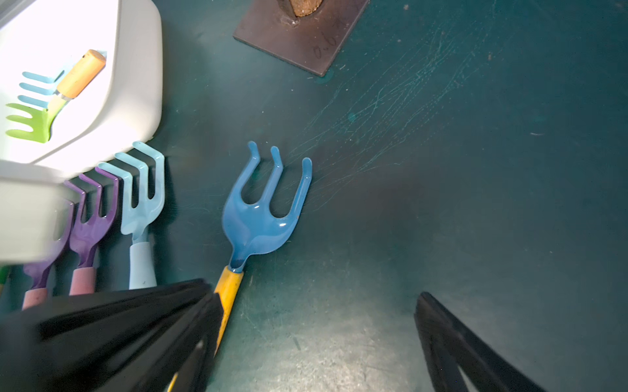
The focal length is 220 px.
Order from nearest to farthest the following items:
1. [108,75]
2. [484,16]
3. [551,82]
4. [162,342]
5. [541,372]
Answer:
[162,342] < [541,372] < [551,82] < [484,16] < [108,75]

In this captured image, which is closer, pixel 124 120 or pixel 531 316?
pixel 531 316

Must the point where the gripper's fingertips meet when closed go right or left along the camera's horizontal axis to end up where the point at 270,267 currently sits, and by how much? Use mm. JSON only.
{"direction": "left", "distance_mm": 39}

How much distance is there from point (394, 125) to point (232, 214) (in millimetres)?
175

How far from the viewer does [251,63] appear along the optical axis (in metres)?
0.27

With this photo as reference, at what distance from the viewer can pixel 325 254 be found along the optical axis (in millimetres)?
189

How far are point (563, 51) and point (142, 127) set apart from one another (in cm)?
40.8

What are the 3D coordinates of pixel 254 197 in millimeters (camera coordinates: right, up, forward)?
(-59, -9, 222)

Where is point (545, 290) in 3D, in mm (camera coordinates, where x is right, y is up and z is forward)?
(151, -63, 143)

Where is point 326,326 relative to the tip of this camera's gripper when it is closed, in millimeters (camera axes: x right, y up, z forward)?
(10, -53, 81)

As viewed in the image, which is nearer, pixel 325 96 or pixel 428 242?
pixel 428 242

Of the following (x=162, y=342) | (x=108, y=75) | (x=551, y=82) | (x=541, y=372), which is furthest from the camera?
(x=108, y=75)

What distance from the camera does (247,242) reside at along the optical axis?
211 millimetres

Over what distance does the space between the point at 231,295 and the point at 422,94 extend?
0.794ft

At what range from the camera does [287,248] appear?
20.0 cm

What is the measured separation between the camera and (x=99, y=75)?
13.85 inches

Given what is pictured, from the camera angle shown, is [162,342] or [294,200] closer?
[162,342]

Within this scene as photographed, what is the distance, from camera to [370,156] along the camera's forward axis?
0.20 meters

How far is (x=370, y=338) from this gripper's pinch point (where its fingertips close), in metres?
0.10

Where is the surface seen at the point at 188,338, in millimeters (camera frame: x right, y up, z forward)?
(-47, -53, 83)

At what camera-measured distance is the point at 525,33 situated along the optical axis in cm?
18.2

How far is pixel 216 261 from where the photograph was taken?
0.22 meters

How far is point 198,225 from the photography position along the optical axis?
0.23 metres

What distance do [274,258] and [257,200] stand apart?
56mm

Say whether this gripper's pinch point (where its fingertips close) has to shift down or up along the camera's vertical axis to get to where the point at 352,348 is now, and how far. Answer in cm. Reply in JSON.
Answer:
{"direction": "down", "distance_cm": 6.4}

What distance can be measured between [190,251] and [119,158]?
0.14 metres

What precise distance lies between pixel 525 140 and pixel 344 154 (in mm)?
136
